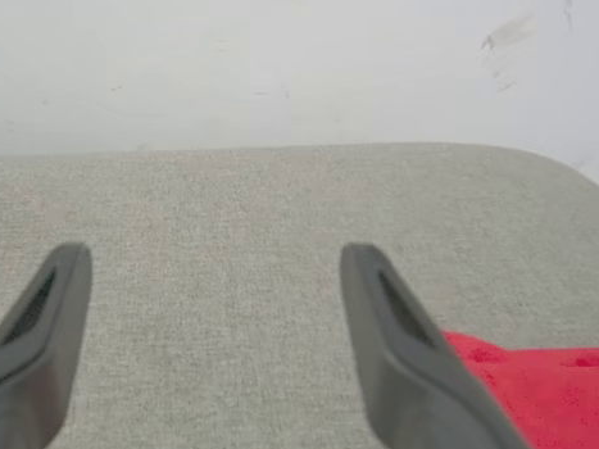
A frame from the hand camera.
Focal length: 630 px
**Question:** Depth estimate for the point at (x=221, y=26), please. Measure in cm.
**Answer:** 56.9

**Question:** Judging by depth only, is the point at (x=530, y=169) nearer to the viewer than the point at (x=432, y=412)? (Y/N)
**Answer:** N

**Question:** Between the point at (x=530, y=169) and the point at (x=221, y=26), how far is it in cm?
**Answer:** 29.1

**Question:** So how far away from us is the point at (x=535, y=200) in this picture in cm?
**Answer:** 42.6

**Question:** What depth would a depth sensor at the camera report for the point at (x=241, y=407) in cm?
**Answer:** 24.9

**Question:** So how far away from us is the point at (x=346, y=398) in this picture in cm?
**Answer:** 26.0

